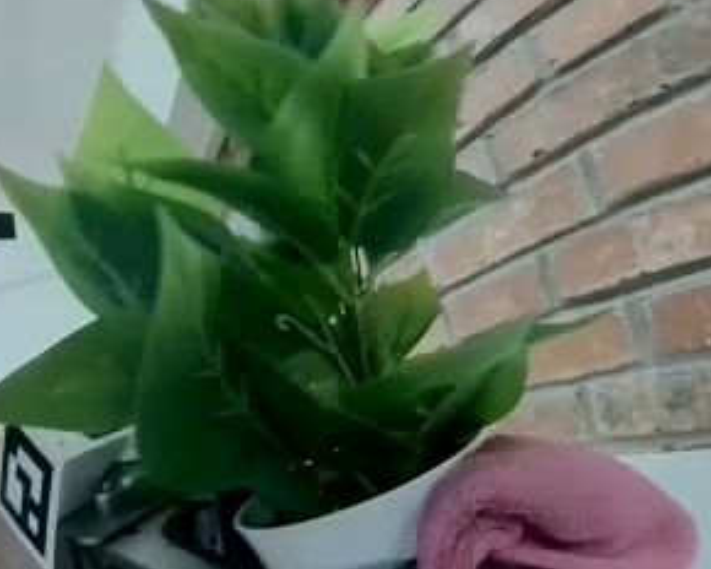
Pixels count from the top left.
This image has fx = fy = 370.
[request] Work out how far the point at (467, 234) is from the camera's viewpoint. Give it in mm.
[reply] 353 millimeters
[request] Which is further off, the point at (599, 84) or the point at (516, 160)?
[reply] The point at (516, 160)
[request] How far away from the viewer does the point at (533, 94) sit? Give it in mm.
[reply] 283 millimeters
[request] Which has more distance from the camera: the point at (621, 234) or the point at (535, 356)?
[reply] The point at (535, 356)
